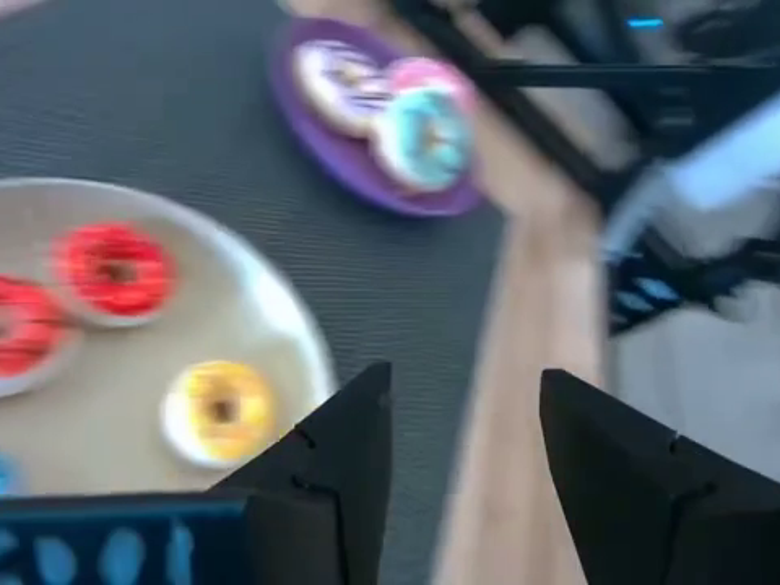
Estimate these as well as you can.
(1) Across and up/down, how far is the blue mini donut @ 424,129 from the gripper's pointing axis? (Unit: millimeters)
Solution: 13 mm to the left, 38 mm up
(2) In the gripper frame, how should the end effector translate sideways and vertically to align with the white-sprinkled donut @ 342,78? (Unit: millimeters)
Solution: 81 mm to the left, 78 mm up
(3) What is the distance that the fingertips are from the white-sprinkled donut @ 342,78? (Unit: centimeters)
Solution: 38.5 cm
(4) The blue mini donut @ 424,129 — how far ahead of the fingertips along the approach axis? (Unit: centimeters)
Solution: 37.2 cm
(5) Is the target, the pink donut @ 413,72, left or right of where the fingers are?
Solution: left
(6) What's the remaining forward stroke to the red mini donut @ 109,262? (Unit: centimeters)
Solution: 14.2 cm
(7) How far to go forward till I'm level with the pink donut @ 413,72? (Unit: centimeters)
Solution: 41.2 cm
